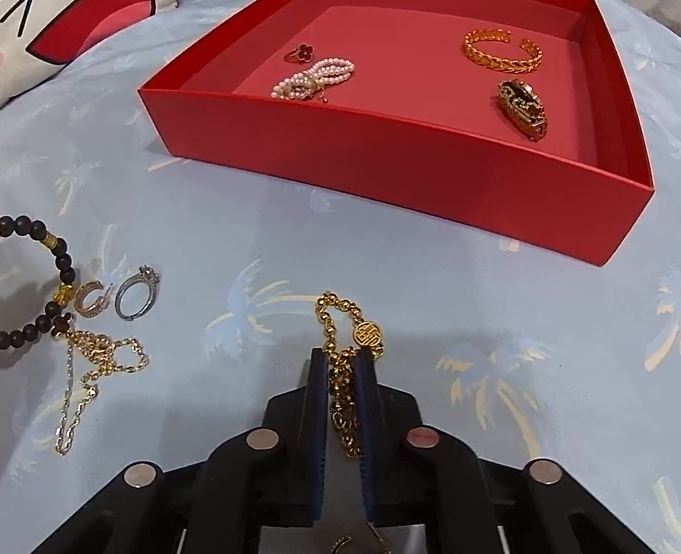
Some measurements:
Prompt: The surface at <423, 311> or the cartoon pillow @ <52, 2>: which one is nearer the camera?
Response: The surface at <423, 311>

Prompt: If you measured from the camera, would the open red box @ <391, 142> or the gold cuff @ <502, 51> be closer?
Response: The open red box

Prompt: Verify: the surface at <50, 175> has smaller depth from the camera than the surface at <480, 190>.
Response: No

Prompt: Depth of the surface at <181, 0> from the viewer?
Response: 44.3 cm

